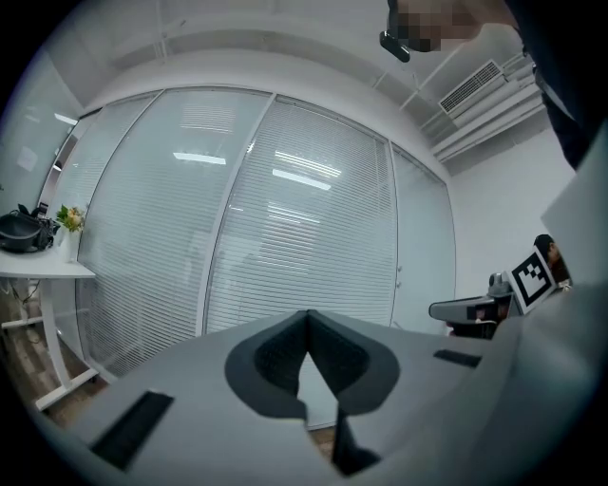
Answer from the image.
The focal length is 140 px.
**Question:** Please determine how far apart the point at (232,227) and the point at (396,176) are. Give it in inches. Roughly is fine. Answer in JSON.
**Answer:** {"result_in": 43}

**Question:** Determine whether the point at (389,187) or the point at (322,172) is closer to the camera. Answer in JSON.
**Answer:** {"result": "point at (322,172)"}

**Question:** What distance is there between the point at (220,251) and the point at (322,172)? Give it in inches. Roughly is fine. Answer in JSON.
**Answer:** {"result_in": 25}

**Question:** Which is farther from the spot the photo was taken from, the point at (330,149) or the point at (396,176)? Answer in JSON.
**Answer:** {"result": "point at (396,176)"}

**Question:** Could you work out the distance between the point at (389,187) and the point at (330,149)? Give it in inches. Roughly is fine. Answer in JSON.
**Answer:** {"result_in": 18}

